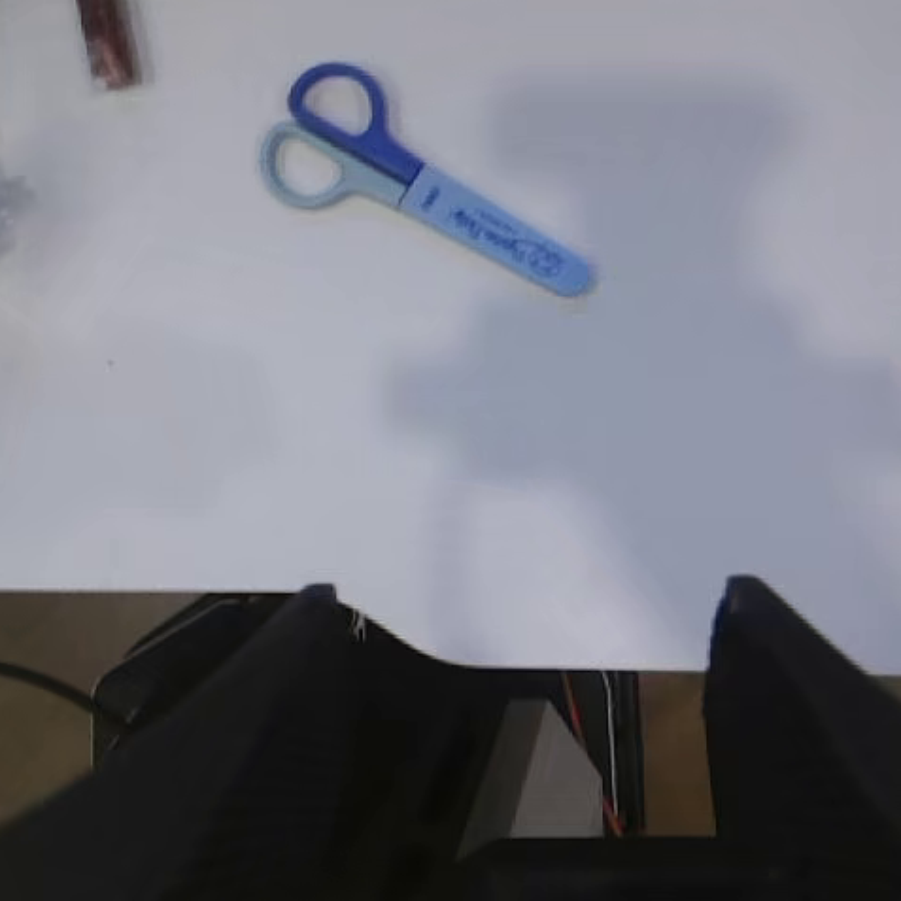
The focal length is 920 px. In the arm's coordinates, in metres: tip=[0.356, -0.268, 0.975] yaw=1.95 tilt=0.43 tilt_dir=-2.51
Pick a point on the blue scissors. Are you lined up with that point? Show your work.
Blue scissors: pixel (382, 172)
Spot straight below the gripper: (575, 481)
Error right in the image ≈ -0.066 m
Error up in the image ≈ 0.106 m
Image right, in the arm's axes = (cos(yaw), sin(yaw)) = (cos(1.95), sin(1.95)) = (-0.370, 0.929)
Image up, in the arm's axes = (-sin(yaw), cos(yaw)) = (-0.929, -0.370)
Move = error right × image right + error up × image up = -0.066 × (-0.370, 0.929) + 0.106 × (-0.929, -0.370) = (-0.074, -0.101) m
Goal = tip + move = (0.356, -0.268) + (-0.074, -0.101) = (0.282, -0.369) m
Distance to move = √((-0.074)² + (-0.101)²) = 0.125 m
Lined up (within 0.02 m)? 0.125 ≥ 0.02, so no
